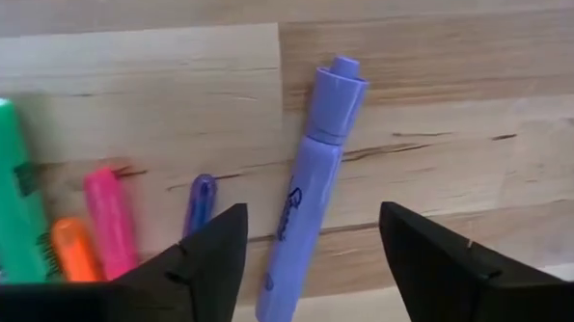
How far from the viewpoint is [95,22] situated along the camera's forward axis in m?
0.101

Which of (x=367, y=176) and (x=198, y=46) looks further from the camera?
(x=367, y=176)

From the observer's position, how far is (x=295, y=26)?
10.9 centimetres

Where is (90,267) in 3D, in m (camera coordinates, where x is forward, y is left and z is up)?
(0.129, 0.081, -0.044)

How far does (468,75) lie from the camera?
0.404 ft

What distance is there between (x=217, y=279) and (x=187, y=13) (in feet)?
0.275

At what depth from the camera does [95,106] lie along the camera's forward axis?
112mm

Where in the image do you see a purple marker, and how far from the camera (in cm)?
(310, 189), 12.5 cm

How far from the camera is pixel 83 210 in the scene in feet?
0.423

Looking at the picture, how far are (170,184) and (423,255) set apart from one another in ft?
0.320

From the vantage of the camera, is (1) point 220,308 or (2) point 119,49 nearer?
(1) point 220,308

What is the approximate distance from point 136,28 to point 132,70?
0.047 ft

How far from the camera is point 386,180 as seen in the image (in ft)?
0.458

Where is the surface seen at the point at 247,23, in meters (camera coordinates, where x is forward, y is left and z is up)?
(0.107, 0.013, 0.047)

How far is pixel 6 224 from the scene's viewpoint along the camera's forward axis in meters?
0.105

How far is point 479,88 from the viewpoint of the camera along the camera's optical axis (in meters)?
0.126

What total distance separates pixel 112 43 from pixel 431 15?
112 millimetres

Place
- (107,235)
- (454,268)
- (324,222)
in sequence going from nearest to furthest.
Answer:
(454,268), (107,235), (324,222)
